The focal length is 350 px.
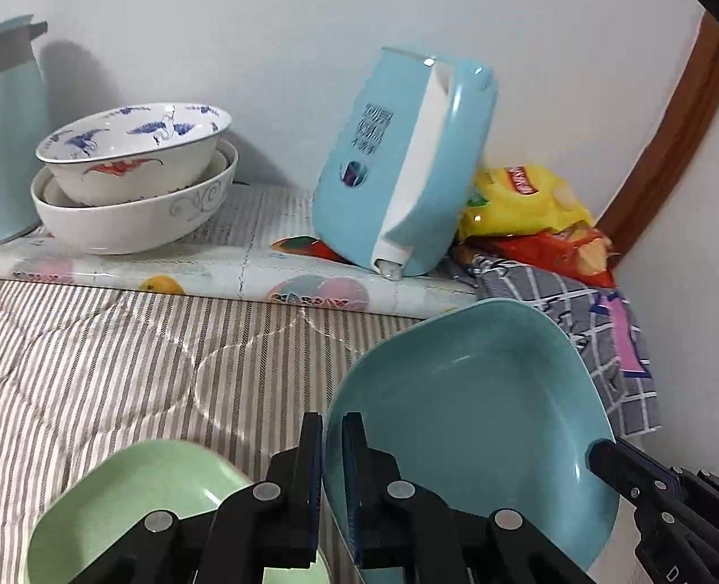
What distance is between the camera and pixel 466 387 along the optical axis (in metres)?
0.158

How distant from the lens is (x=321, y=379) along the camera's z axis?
24.3 cm

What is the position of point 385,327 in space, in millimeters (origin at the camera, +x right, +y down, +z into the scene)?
(22, 30, 295)

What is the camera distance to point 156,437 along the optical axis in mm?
175

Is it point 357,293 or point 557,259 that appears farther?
point 557,259

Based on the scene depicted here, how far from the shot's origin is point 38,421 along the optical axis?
146 millimetres

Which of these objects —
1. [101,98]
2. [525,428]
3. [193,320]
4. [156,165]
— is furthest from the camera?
[101,98]

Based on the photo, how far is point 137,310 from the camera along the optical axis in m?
0.231

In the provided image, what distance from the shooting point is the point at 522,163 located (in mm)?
428

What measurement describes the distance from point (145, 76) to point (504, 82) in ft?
1.338

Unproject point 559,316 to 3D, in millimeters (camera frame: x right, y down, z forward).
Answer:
(194, 18, 295)

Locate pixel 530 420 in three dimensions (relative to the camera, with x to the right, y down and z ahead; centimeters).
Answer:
(9.1, 6.4, 15.7)

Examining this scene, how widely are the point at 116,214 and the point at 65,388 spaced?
12.7 centimetres

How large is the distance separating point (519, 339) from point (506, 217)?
233 millimetres

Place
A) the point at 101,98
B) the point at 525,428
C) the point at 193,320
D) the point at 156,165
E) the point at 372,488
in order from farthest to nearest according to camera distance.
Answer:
the point at 101,98, the point at 193,320, the point at 156,165, the point at 525,428, the point at 372,488

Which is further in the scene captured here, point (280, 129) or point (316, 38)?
point (280, 129)

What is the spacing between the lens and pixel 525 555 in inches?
1.99

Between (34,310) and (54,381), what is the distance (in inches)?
3.12

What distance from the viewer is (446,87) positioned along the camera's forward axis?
0.209 meters

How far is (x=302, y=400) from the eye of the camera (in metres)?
0.227

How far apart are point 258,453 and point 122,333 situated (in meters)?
0.137

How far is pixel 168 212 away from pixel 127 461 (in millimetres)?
167
